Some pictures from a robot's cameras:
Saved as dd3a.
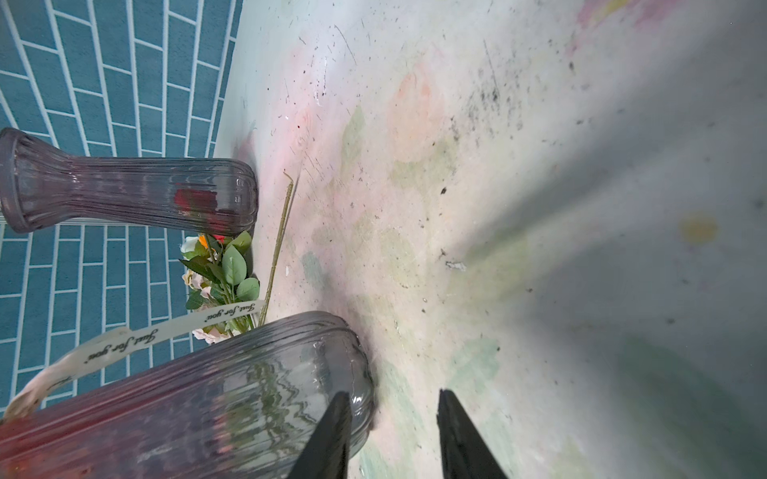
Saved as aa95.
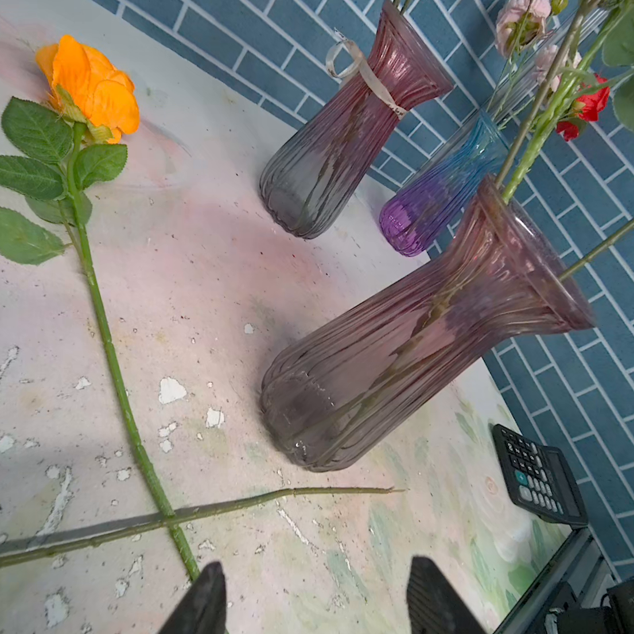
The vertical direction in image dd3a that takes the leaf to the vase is up.
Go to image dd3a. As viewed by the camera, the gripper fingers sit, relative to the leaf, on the right.
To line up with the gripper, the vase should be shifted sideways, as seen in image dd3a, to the right.
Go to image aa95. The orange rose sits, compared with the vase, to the left in the photo.
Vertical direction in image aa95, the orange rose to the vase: down.
